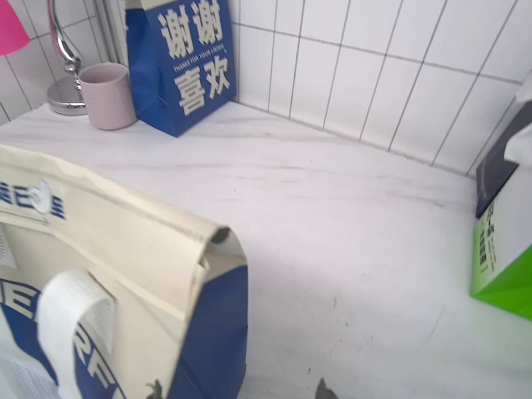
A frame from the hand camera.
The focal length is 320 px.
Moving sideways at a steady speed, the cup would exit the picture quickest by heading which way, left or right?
left

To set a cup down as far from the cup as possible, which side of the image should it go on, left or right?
right

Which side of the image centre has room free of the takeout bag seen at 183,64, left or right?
right

